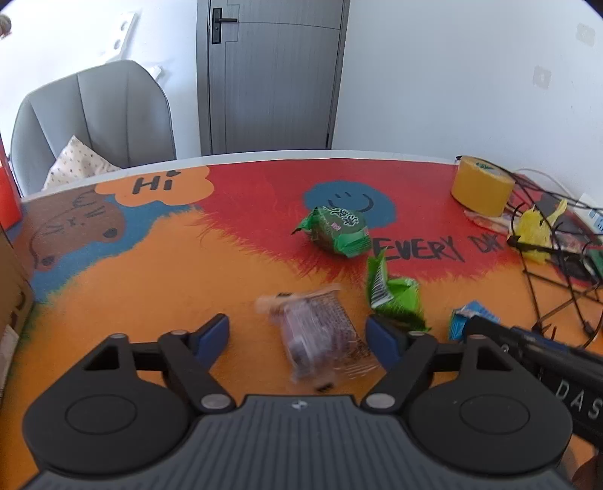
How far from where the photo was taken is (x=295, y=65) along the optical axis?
4.650ft

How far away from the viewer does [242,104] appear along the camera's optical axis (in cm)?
152.1

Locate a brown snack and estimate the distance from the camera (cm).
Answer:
(320, 335), 13.3 cm

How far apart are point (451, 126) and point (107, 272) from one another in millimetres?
976

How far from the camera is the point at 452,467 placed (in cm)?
3.6

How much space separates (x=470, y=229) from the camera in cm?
26.4

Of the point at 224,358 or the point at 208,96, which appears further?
the point at 208,96

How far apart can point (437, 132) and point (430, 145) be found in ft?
0.19

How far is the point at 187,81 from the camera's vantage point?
1330 mm

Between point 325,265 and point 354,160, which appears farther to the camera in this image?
point 354,160

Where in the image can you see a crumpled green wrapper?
[394, 297]

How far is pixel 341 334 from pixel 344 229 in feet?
0.26

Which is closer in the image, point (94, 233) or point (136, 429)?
point (136, 429)

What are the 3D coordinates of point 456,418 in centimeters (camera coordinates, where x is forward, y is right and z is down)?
(4.8, 3.6, 3.8)

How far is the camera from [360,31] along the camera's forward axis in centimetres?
115.5

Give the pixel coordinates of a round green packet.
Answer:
[337,230]

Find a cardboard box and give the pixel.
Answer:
(11, 286)

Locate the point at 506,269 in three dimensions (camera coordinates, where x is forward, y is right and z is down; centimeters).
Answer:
(22.0, 20.6, 1.7)

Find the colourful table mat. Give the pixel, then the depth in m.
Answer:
[150, 286], 0.179 m

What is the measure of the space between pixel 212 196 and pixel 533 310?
329 millimetres

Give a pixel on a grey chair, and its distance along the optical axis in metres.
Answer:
(94, 120), 0.550 metres

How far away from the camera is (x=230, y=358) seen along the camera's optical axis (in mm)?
147

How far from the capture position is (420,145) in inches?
37.33
